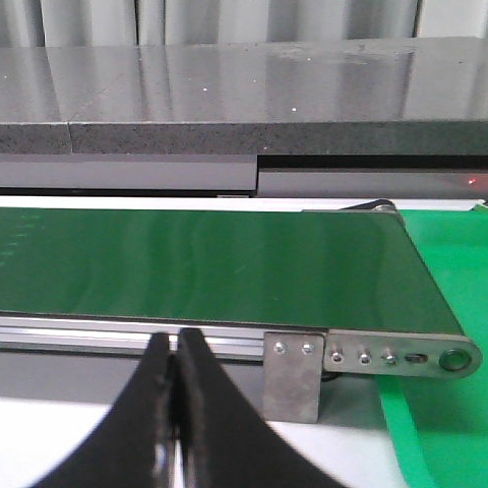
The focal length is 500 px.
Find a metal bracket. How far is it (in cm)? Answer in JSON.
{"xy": [293, 355], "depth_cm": 29.4}
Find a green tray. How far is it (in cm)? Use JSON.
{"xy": [444, 422], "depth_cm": 30.9}
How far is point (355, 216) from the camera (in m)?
0.406
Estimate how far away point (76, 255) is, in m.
0.373
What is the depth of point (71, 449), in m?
0.309
